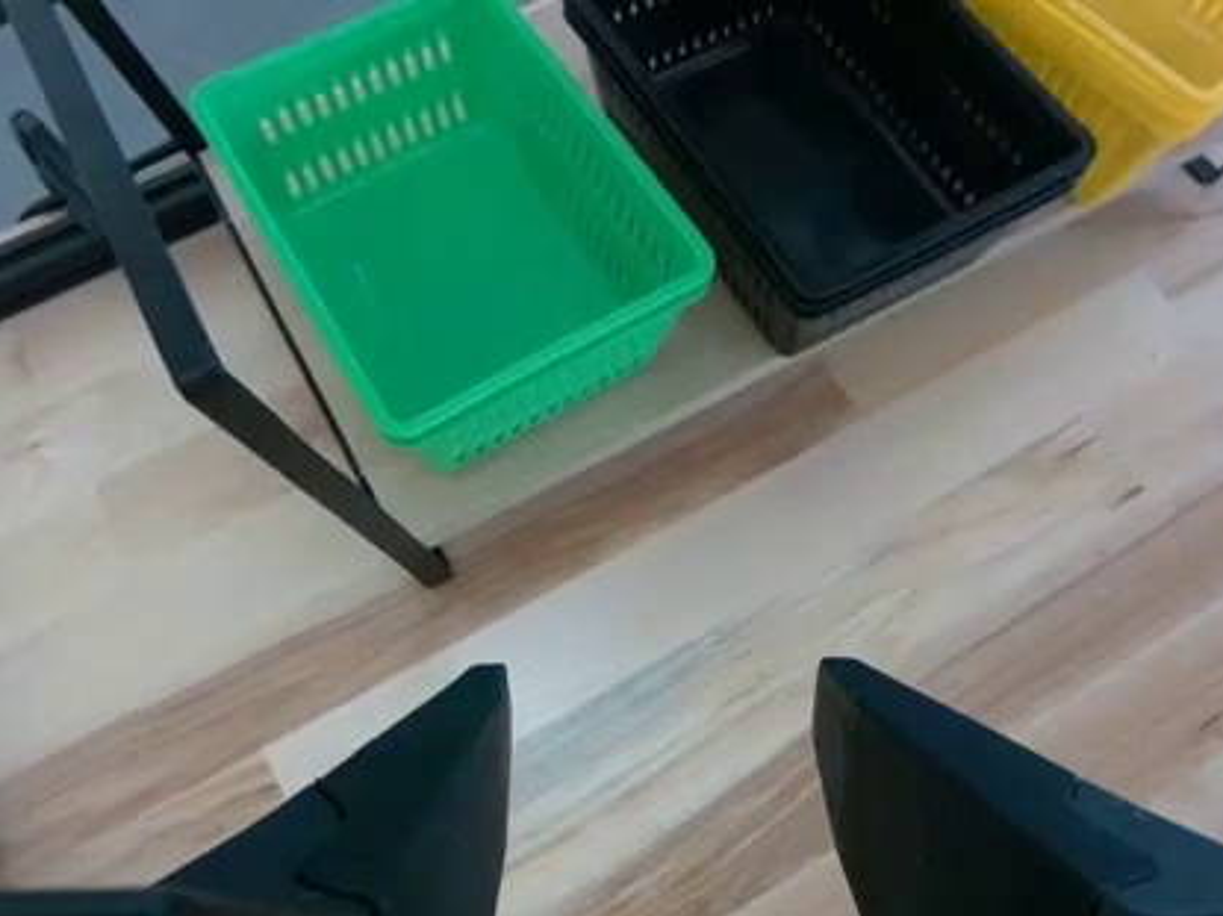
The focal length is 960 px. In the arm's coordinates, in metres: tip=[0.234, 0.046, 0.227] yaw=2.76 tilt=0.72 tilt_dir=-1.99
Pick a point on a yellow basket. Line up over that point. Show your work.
Yellow basket: pixel (1147, 63)
Where the gripper would land: (583, 846)
Gap right in the image ≈ 0.181 m
Gap up in the image ≈ 0.236 m
Image right, in the arm's axes = (cos(yaw), sin(yaw)) = (cos(2.76), sin(2.76)) = (-0.928, 0.372)
Image up, in the arm's axes = (-sin(yaw), cos(yaw)) = (-0.372, -0.928)
Move = gap right · image right + gap up · image up = 0.181 · (-0.928, 0.372) + 0.236 · (-0.372, -0.928) = (-0.256, -0.152) m
Target = tip + move = (0.234, 0.046) + (-0.256, -0.152) = (-0.022, -0.106) m
Length of the move = √((-0.256)² + (-0.152)²) = 0.298 m
Lined up to begin with (within 0.02 m)? 0.298 ≥ 0.02, so no
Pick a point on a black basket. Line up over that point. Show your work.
Black basket: pixel (847, 131)
Where the gripper would land: (583, 846)
Gap right in the image ≈ 0.106 m
Gap up in the image ≈ 0.273 m
Image right, in the arm's axes = (cos(yaw), sin(yaw)) = (cos(2.76), sin(2.76)) = (-0.928, 0.372)
Image up, in the arm's axes = (-sin(yaw), cos(yaw)) = (-0.372, -0.928)
Move = gap right · image right + gap up · image up = 0.106 · (-0.928, 0.372) + 0.273 · (-0.372, -0.928) = (-0.200, -0.214) m
Target = tip + move = (0.234, 0.046) + (-0.200, -0.214) = (0.034, -0.168) m
Length of the move = √((-0.200)² + (-0.214)²) = 0.293 m
Lined up to begin with (within 0.02 m)? 0.293 ≥ 0.02, so no
